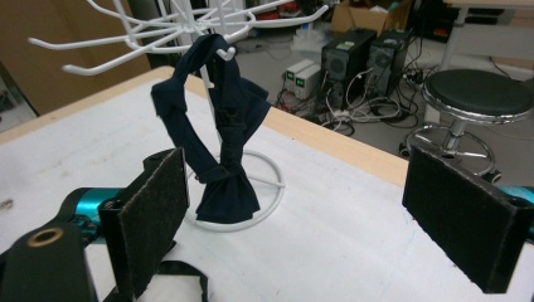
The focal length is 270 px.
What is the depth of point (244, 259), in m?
0.28
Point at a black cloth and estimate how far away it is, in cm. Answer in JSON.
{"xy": [228, 205], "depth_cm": 21.2}
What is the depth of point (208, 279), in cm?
26.5
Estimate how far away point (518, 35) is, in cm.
131.0
